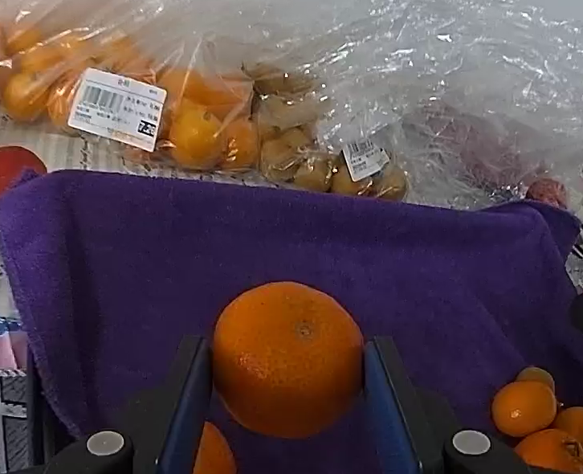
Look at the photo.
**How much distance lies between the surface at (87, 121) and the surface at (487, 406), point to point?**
27.5 cm

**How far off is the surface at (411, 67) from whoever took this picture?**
29.4 cm

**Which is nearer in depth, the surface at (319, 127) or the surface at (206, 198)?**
The surface at (206, 198)

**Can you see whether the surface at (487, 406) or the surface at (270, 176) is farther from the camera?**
The surface at (270, 176)

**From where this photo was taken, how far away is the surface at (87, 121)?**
26.0 cm

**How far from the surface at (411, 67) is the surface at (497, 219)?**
12.0 cm

